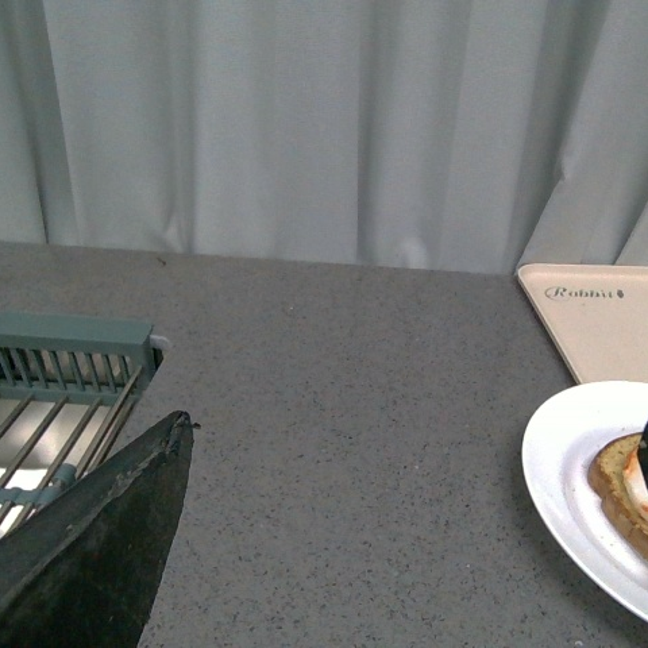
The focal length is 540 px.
[INFO] lateral and vertical gripper move to the plate at 564,473: Right by 5.5 inches; down by 8.6 inches.
[INFO] the plate at 564,473 depth value: 15.5 inches.
